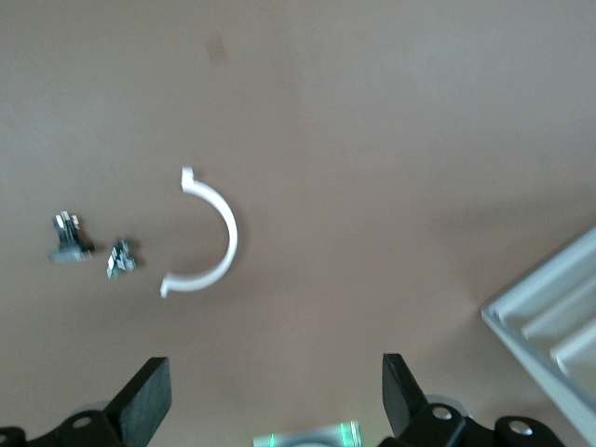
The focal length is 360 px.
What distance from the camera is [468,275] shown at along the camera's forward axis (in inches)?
22.75

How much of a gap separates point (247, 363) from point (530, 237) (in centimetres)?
50.2

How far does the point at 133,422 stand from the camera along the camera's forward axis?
0.12 m

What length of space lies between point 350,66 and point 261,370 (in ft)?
1.63

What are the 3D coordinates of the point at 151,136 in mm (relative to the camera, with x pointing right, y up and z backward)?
(-211, 128, -506)

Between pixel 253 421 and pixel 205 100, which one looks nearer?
pixel 205 100

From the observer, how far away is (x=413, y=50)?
487 mm

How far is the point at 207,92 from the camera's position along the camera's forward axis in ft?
1.62

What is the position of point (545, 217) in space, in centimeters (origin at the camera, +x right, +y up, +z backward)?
(38.0, 1.6, -55.6)

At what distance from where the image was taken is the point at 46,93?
0.49 metres

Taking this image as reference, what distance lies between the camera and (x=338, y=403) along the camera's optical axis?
2.078ft

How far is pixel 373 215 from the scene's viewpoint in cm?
54.6

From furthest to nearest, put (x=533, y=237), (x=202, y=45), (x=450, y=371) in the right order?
(x=450, y=371)
(x=533, y=237)
(x=202, y=45)

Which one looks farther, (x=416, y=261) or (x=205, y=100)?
(x=416, y=261)

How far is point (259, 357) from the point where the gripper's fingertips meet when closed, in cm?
47.1

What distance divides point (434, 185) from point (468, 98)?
13.0 centimetres

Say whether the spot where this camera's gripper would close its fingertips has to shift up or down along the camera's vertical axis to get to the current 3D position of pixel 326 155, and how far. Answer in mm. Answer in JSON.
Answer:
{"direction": "up", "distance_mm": 167}

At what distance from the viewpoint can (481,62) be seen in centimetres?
49.3

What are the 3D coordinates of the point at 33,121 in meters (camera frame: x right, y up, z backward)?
(-0.370, 0.147, -0.496)

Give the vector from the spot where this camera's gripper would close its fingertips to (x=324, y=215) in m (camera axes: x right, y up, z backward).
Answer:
(0.046, 0.080, -0.379)

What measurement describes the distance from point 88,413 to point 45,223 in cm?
53.3

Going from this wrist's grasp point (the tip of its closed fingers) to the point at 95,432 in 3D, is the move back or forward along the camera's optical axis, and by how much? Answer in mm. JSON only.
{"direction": "back", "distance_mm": 65}

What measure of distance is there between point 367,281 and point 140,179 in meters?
0.38

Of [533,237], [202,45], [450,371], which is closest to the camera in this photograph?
[202,45]

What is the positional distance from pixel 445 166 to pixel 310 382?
1.370ft

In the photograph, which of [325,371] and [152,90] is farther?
[325,371]

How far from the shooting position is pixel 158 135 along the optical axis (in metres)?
0.51
